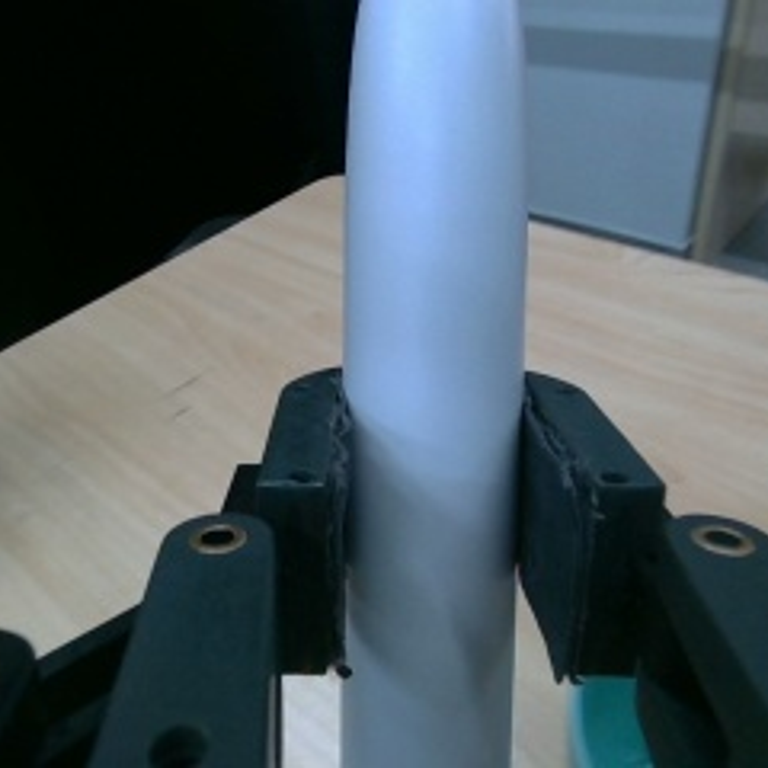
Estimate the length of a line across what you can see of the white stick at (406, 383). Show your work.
Real size ~ 2.3 cm
Edges: (345, 383), (518, 384)
Size in the image = sqrt((518 - 345)**2 + (384 - 383)**2) = 173 px
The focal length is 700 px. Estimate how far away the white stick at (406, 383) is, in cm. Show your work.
Depth = focal length * real size / size in the image = 700 * 2.3 / 173 = 9.3 cm
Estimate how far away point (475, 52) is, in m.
0.08
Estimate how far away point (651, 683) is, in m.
0.07
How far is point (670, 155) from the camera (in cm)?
131.6
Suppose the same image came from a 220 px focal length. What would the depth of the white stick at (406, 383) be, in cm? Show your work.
Depth = focal length * real size / size in the image = 220 * 2.3 / 173 = 2.9 cm
